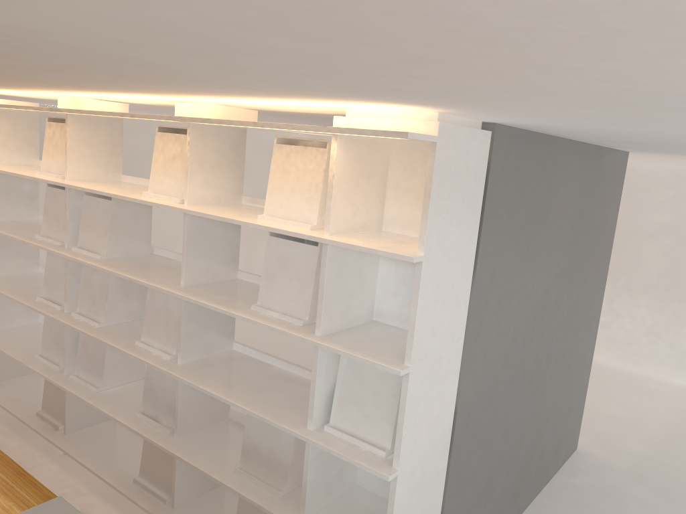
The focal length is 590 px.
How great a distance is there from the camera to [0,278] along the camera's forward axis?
3481 mm

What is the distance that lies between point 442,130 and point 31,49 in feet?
3.27

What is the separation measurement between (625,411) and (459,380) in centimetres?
292

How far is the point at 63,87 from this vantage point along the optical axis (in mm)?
2105

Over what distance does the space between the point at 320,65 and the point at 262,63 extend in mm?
107

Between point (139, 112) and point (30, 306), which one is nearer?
point (30, 306)

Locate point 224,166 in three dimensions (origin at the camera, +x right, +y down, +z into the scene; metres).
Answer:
(-0.49, -0.37, 2.43)

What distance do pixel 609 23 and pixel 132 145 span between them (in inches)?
218

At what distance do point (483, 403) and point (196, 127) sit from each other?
59.6 inches

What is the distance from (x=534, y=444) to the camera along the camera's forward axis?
2909mm

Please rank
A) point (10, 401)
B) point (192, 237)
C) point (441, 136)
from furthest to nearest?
1. point (10, 401)
2. point (192, 237)
3. point (441, 136)

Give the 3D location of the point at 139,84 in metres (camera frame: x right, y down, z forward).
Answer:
(-0.56, -0.48, 1.64)

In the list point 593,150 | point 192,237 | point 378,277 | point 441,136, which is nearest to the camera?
point 441,136

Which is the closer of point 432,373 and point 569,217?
point 432,373

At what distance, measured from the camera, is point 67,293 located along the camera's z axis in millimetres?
2948

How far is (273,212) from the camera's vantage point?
2.08m

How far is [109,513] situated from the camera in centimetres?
267

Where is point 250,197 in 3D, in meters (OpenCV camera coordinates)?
(-0.39, -0.25, 2.52)

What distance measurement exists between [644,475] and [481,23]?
3.65m

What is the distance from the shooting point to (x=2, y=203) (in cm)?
345

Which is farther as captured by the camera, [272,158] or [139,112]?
[139,112]

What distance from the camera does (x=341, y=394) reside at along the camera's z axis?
1.98 m

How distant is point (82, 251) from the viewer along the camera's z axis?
2810 millimetres
